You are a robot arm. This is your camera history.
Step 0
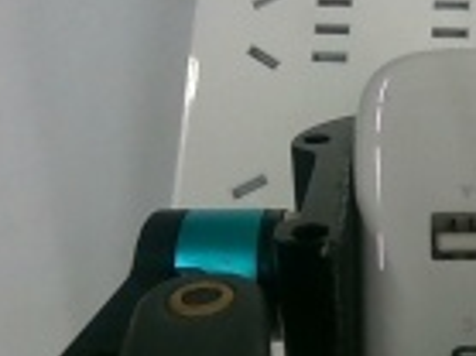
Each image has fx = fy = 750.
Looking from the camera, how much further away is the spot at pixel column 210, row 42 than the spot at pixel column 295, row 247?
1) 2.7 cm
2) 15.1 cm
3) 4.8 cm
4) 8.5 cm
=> 4) 8.5 cm
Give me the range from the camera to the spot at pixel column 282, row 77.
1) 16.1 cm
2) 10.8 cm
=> 1) 16.1 cm
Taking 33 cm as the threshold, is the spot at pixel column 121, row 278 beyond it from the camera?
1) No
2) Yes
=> 1) No
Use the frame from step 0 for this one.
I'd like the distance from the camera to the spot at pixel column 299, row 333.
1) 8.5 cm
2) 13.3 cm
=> 1) 8.5 cm
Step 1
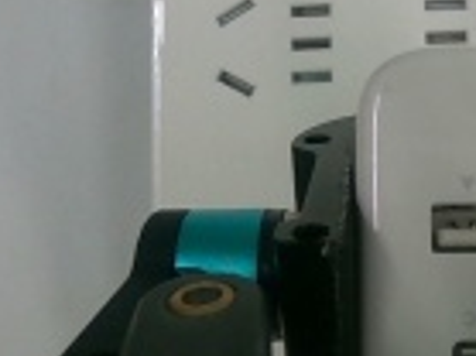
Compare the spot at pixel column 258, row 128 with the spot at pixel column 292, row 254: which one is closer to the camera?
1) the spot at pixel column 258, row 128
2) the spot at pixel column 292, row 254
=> 2) the spot at pixel column 292, row 254
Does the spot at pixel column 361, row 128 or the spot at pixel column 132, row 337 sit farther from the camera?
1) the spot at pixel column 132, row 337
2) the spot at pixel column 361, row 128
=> 2) the spot at pixel column 361, row 128
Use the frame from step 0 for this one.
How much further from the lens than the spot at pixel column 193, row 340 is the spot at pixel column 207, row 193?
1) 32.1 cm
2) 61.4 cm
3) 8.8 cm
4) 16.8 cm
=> 3) 8.8 cm
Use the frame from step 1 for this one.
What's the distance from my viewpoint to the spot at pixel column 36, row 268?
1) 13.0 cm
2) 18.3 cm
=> 2) 18.3 cm
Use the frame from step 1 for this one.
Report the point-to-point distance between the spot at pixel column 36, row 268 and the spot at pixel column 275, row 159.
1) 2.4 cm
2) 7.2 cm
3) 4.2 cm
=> 2) 7.2 cm
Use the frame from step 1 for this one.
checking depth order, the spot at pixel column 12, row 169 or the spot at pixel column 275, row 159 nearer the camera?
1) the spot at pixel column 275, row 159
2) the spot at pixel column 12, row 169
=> 1) the spot at pixel column 275, row 159
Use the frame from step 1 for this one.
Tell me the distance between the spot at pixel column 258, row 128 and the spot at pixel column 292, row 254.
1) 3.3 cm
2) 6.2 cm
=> 2) 6.2 cm
